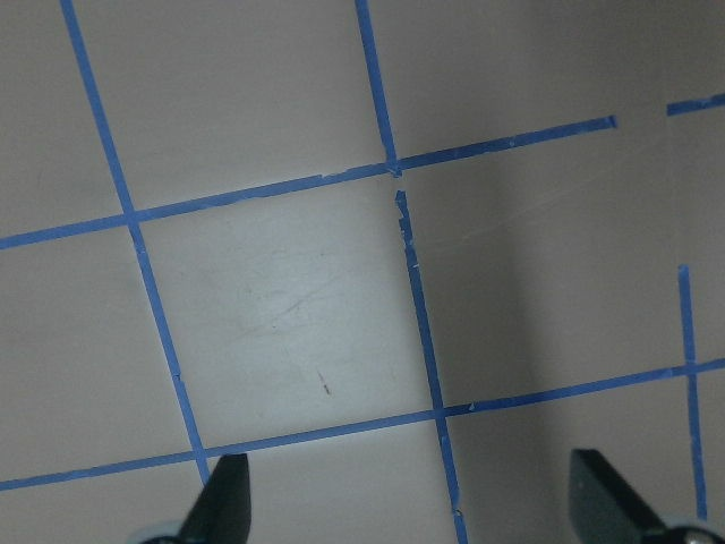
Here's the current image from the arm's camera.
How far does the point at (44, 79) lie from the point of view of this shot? Roughly 17.5 inches from the viewpoint.
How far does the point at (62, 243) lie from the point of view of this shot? Roughly 18.7 inches from the viewpoint.
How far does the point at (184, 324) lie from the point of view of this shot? Roughly 19.3 inches from the viewpoint.
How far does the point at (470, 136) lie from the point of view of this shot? Roughly 17.7 inches from the viewpoint.
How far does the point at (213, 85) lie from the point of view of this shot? Roughly 17.4 inches from the viewpoint.
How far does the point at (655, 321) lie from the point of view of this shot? Roughly 19.0 inches from the viewpoint.
